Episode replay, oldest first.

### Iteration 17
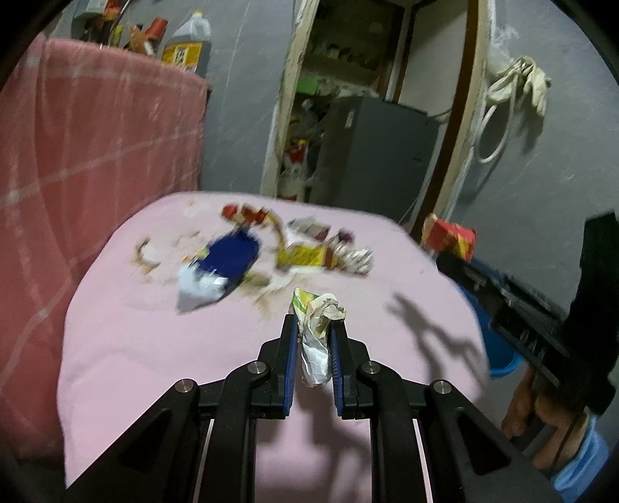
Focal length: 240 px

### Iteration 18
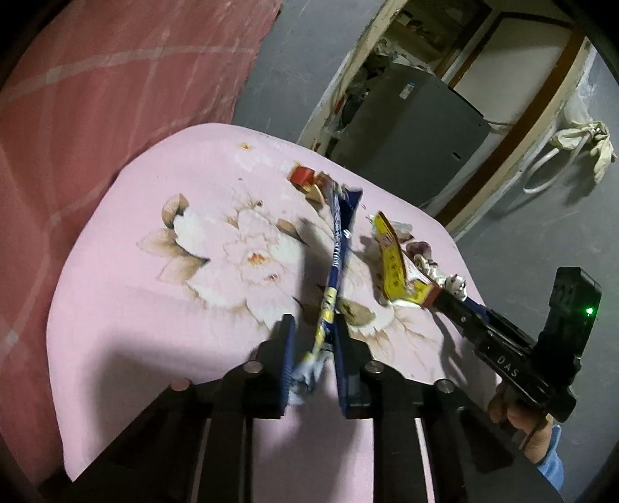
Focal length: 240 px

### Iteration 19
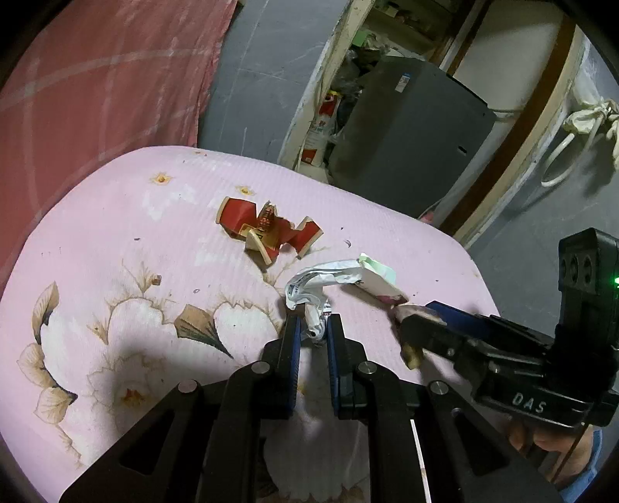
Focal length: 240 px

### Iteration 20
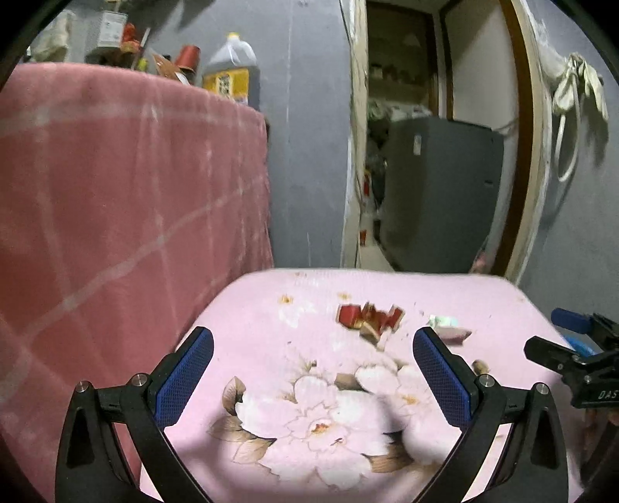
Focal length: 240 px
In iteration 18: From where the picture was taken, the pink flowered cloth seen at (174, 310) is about 10.6 centimetres away.
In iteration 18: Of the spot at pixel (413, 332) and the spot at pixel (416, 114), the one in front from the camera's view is the spot at pixel (413, 332).
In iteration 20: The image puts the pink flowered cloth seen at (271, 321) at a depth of 22.5 centimetres.
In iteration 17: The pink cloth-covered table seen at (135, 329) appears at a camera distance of 14.4 centimetres.
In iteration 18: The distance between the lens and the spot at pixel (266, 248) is 15.7 centimetres.
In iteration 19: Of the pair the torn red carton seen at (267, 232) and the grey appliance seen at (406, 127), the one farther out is the grey appliance.
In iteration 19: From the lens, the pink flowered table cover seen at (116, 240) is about 10.3 centimetres away.
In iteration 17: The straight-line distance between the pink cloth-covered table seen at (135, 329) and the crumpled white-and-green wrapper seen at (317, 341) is 14.7 centimetres.
